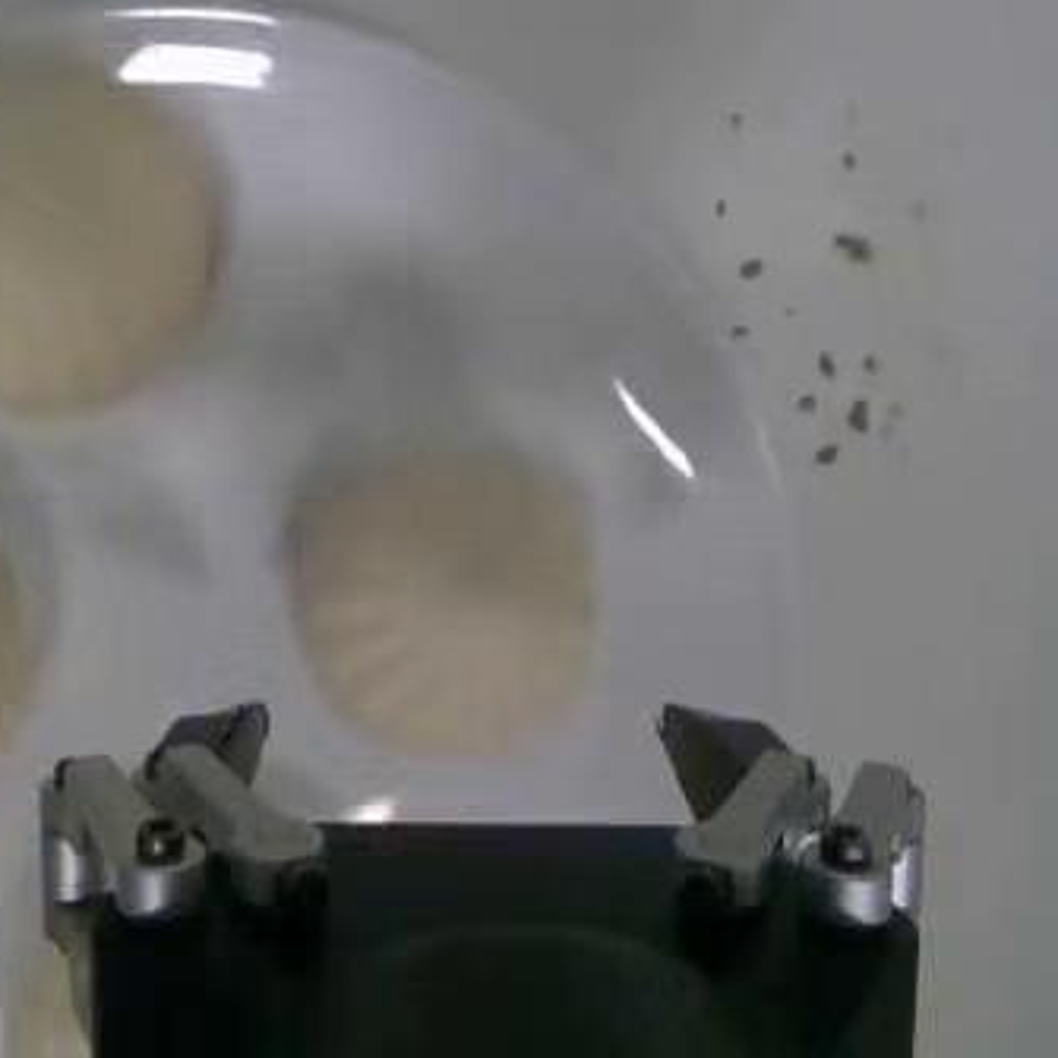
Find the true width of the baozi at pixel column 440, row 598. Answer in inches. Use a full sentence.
The width of the baozi at pixel column 440, row 598 is 3.4in.
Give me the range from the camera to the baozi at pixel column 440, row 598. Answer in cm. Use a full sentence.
The distance from the camera to the baozi at pixel column 440, row 598 is 28.9cm.
